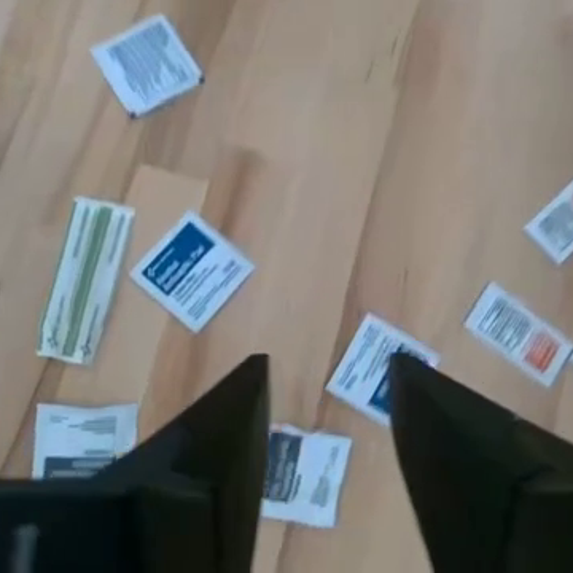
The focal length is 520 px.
As the wrist camera sees it, which direction, left or right, takes the gripper away from contact with the long pale greenish strip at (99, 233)?
[A] left
[B] right
B
If the wrist camera were aimed at the white packet at (307, 456), which way should it pan to aim at the long pale greenish strip, right or left?
[A] right
[B] left
B
